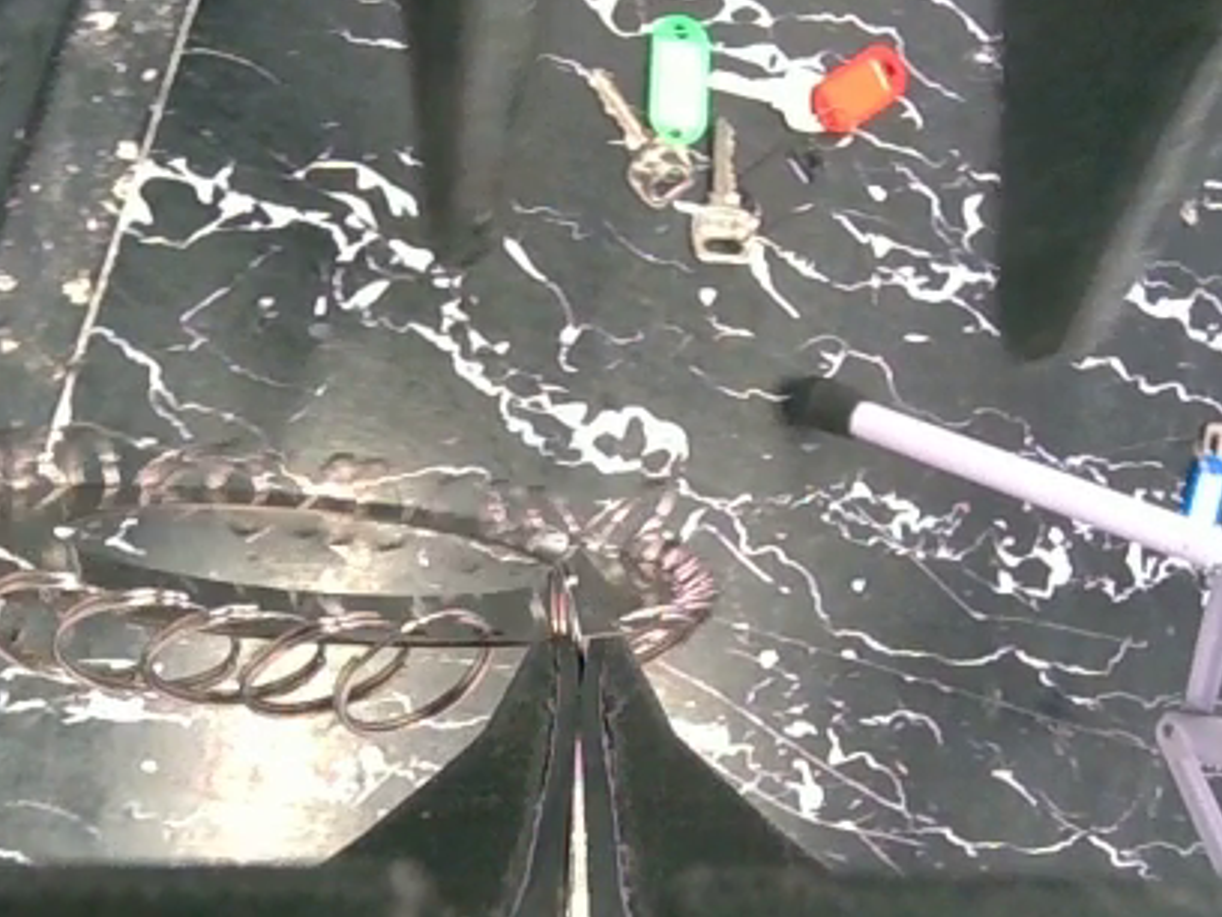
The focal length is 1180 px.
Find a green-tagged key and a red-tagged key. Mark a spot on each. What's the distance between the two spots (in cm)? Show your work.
Green-tagged key: at (675, 79), depth: about 42.8 cm
Red-tagged key: at (855, 88), depth: about 45.8 cm
Offset in the image plane: about 7.3 cm
Depth offset = 45.8 - 42.8 = 3.0 cm
Total distance = sqrt(offset in the image plane^2 + depth offset^2) = sqrt(7.3^2 + 3.0^2) = 7.9 cm
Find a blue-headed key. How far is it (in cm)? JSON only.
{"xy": [1199, 489], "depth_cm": 52.9}
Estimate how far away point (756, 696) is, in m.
0.438
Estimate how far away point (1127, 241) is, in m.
0.132
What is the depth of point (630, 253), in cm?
42.2
